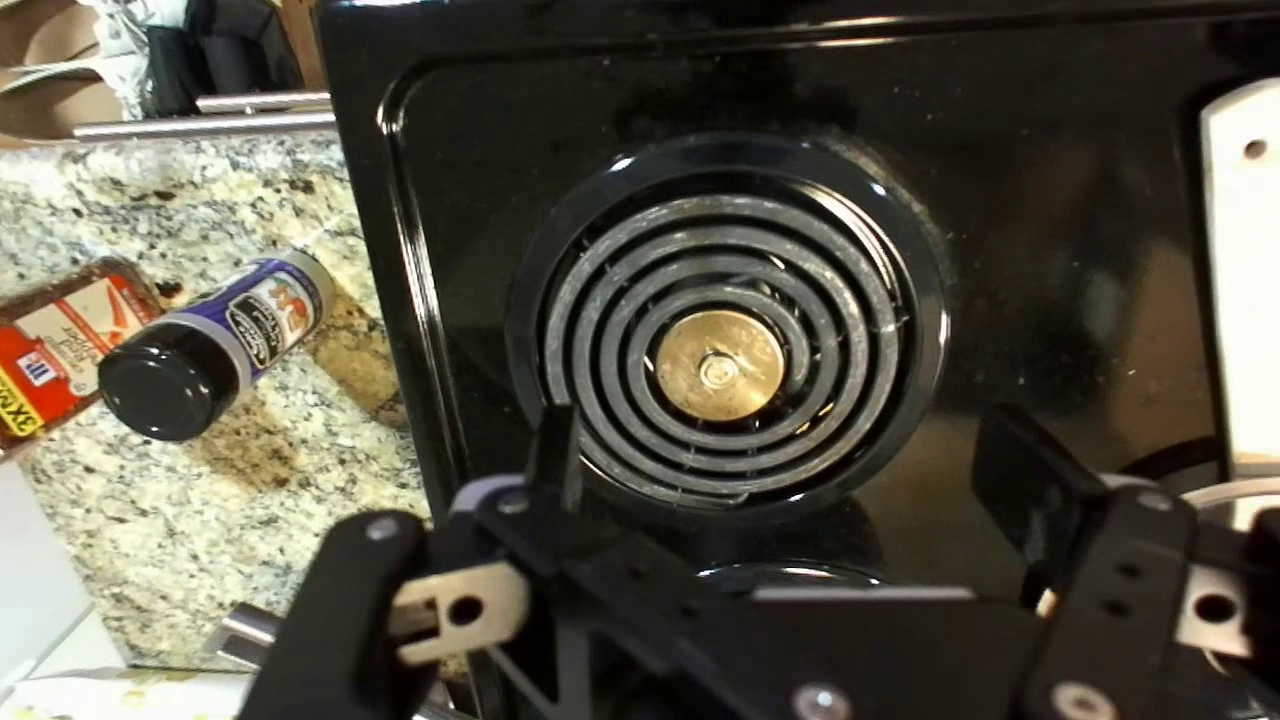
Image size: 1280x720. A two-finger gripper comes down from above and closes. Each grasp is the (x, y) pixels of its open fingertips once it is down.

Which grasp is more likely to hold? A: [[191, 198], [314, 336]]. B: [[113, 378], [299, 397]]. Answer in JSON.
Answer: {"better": "B", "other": "misses"}

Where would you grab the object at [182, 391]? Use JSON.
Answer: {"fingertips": [[138, 298], [259, 419]]}

